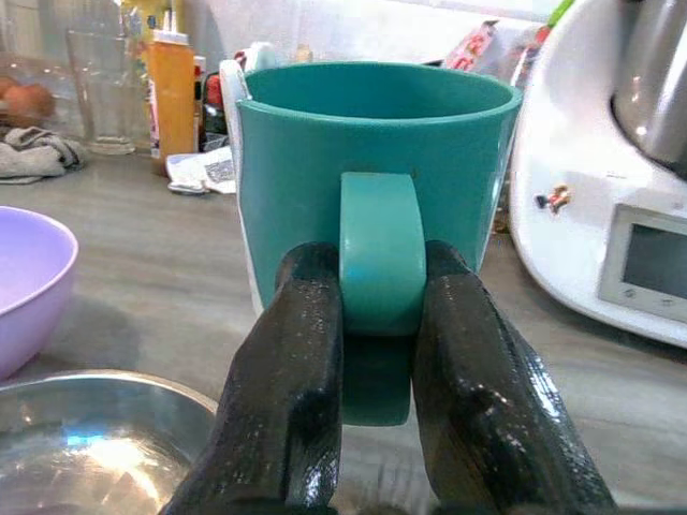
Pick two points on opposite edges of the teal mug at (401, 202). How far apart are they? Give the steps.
True size ≈ 6.9 cm
Edges: (241, 170), (491, 220)
Size in pixels = sqrt((491 - 241)^2 + (220 - 170)^2) = 255 px
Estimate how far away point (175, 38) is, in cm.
49.9
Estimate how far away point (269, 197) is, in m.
0.109
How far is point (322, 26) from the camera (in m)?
0.623
